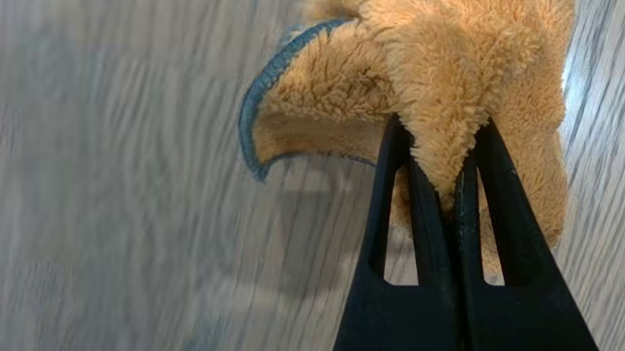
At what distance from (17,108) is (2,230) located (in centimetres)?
7.2

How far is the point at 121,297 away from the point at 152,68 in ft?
0.442

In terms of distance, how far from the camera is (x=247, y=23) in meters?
0.277

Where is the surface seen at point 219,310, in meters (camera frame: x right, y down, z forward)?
(-0.053, 0.077, 0.322)

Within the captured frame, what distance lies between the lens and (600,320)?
288 millimetres

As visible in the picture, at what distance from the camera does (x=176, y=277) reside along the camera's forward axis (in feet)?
1.050

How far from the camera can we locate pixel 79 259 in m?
0.326

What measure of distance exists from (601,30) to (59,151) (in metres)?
0.297

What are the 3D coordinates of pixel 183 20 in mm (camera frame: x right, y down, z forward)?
(-66, -81, 281)

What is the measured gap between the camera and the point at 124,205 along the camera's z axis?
313 millimetres

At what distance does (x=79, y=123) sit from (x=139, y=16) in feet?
0.222

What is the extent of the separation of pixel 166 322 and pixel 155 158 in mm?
98

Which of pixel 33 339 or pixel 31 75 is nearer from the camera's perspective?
pixel 31 75

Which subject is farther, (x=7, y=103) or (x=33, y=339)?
(x=33, y=339)

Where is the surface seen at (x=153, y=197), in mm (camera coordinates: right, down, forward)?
(-87, 11, 309)

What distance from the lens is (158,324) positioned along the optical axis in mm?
330

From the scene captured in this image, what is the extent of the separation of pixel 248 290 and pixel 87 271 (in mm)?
93

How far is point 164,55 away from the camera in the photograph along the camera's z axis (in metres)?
0.288

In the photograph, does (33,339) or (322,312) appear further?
(33,339)

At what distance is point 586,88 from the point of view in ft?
0.842

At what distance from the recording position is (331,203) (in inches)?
11.58
